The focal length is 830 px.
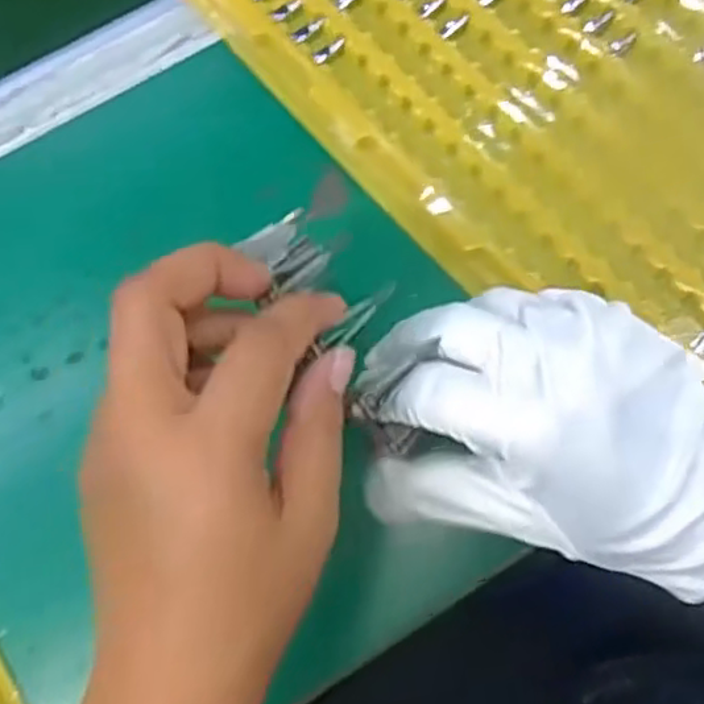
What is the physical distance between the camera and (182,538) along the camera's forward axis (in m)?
0.24

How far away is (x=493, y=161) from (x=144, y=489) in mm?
237

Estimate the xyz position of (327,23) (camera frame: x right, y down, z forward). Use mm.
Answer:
(-12, -169, 421)

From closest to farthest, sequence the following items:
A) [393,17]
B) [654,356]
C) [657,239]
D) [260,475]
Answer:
[260,475], [654,356], [657,239], [393,17]

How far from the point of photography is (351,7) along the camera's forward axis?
0.42 metres

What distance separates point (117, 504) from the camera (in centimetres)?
25.3

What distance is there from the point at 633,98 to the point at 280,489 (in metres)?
0.27

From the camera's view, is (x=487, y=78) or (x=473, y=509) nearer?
(x=473, y=509)

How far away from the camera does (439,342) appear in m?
0.30

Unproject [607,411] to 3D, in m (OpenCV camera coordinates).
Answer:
(0.085, 0.020, 0.270)

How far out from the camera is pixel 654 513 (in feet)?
0.89

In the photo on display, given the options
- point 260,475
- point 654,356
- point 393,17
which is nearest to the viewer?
point 260,475

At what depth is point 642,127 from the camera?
0.39m

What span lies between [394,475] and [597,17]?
0.26 m

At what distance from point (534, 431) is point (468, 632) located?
20.9cm

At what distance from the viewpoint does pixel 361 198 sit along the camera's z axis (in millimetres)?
407

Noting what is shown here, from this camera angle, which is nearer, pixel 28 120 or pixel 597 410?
pixel 597 410

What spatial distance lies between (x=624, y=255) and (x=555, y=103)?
3.38 inches

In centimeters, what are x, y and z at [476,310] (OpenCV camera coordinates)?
(4.7, -1.5, 30.5)

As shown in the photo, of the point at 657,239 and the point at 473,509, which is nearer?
the point at 473,509

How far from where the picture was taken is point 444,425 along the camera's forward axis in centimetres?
28.7

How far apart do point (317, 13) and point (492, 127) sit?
0.11m

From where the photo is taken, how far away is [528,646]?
0.46 metres
